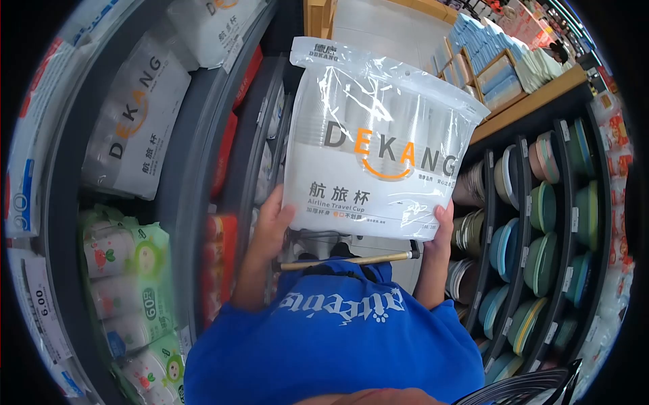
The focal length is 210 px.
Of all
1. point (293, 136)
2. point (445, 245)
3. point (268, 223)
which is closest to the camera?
point (293, 136)

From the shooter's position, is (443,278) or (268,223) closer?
(268,223)

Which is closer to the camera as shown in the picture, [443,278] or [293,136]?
[293,136]

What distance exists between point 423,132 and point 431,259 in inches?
10.34

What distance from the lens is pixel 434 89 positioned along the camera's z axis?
0.846 feet

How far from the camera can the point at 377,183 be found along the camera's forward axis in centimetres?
28.5

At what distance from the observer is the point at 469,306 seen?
40.81 inches

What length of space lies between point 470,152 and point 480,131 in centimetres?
22.3

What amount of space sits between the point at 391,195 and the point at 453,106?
20.5cm

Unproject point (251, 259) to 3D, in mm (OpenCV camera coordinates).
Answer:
(-122, 84, 335)

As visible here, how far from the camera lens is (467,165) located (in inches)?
50.48

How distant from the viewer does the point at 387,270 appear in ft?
2.32

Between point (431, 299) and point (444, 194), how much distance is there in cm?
26.0

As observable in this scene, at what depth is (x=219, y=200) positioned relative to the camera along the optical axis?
62.1 centimetres

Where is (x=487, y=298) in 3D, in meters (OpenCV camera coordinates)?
(1.006, 0.540, 0.886)

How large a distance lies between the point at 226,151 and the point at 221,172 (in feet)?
0.23

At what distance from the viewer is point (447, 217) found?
315 millimetres

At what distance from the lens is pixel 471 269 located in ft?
3.73

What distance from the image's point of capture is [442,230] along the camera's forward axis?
1.112ft

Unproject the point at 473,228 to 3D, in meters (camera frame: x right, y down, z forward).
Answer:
(1.061, 0.125, 1.182)

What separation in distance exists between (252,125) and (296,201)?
0.46 meters

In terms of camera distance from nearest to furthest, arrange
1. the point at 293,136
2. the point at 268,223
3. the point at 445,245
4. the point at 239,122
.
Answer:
the point at 293,136 → the point at 268,223 → the point at 445,245 → the point at 239,122

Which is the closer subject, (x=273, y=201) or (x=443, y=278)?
(x=273, y=201)
